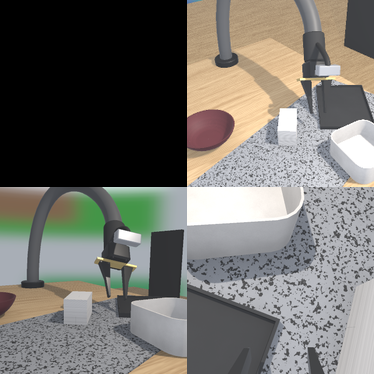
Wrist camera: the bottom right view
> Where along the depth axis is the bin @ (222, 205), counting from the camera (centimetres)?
17.6 cm.
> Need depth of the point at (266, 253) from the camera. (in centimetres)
Approximately 17.0 cm.
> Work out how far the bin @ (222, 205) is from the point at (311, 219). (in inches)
About 3.7 in apart.
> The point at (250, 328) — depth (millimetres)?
Maybe 145 mm.
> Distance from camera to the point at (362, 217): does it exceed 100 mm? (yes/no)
Yes
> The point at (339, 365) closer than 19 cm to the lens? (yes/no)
Yes
